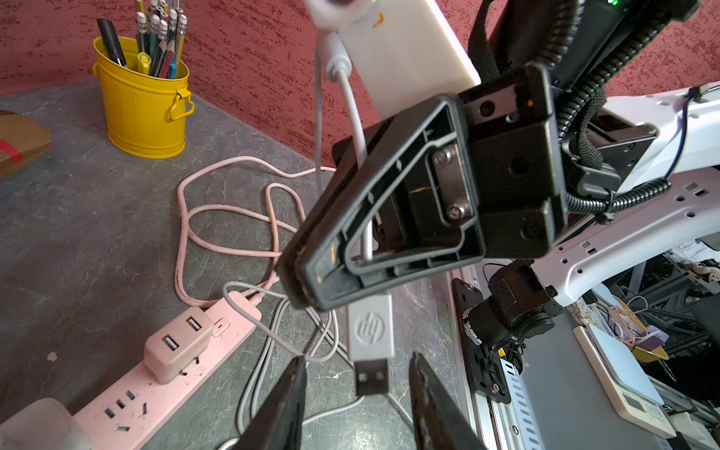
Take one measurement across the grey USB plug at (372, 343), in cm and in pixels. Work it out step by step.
Real size ~ 1.5 cm
Endpoints: (348, 345), (394, 343)
Size in the image = sqrt((394 - 348)**2 + (345 - 343)**2) = 46 px
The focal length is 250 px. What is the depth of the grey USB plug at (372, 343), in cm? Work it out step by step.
Depth = focal length * real size / size in the image = 250 * 1.5 / 46 = 8.2 cm
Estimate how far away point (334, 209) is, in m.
0.08
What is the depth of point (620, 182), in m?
0.17
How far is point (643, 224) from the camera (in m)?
0.29
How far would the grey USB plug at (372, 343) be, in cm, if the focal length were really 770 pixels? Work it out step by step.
Depth = focal length * real size / size in the image = 770 * 1.5 / 46 = 25.1 cm
